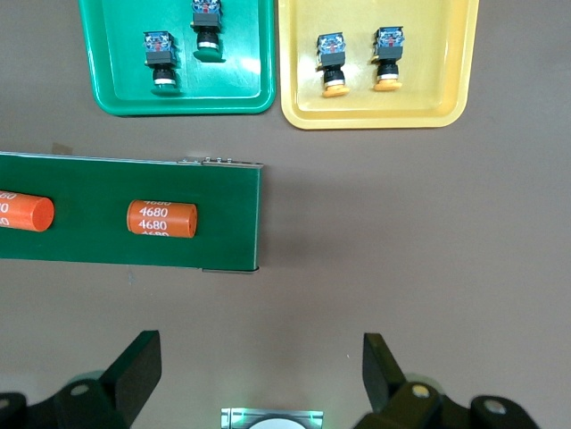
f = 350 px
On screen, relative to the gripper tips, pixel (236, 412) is lower.
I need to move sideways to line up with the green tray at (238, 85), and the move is 5.7 cm to the left.
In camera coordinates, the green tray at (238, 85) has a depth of 49.9 cm.
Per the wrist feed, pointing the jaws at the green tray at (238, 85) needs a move up.
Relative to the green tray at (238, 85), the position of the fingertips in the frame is lower.
